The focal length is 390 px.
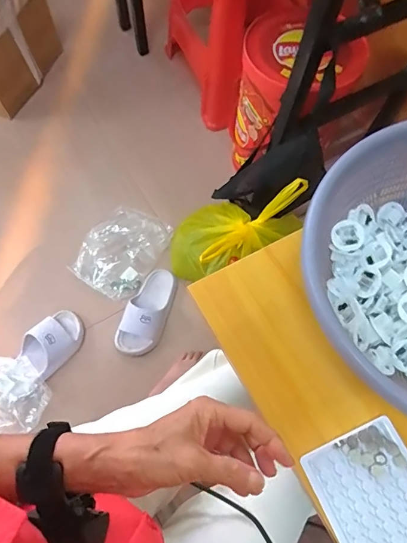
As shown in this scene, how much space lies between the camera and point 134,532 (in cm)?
35.2

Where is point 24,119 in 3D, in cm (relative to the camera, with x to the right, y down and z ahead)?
(-57.7, -49.0, 126.2)

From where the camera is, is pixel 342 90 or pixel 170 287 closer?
pixel 342 90

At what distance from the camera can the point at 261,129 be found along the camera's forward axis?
35.93 inches

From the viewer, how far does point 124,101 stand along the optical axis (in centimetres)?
140.5

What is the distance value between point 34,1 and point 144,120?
0.462m

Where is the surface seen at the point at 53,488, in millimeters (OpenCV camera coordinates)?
(-110, 160, 283)

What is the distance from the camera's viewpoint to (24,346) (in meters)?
0.865

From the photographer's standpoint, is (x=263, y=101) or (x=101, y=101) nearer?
(x=263, y=101)

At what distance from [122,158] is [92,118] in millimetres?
163

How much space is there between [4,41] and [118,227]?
602mm

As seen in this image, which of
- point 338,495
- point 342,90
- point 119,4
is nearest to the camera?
point 338,495

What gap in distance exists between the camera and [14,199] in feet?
4.597

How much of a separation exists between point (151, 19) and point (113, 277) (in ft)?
3.160

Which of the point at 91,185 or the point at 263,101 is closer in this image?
the point at 263,101

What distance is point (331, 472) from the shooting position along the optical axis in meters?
0.362

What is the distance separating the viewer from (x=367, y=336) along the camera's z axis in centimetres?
39.4

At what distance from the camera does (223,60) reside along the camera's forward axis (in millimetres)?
1042

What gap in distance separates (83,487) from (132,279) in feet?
2.295

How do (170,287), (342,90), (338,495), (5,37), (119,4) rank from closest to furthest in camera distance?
(338,495) < (342,90) < (170,287) < (5,37) < (119,4)

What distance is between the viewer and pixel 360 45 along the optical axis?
799 millimetres

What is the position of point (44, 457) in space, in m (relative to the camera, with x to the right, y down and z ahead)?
(-0.116, 0.135, 0.281)

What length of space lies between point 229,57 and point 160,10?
0.487m
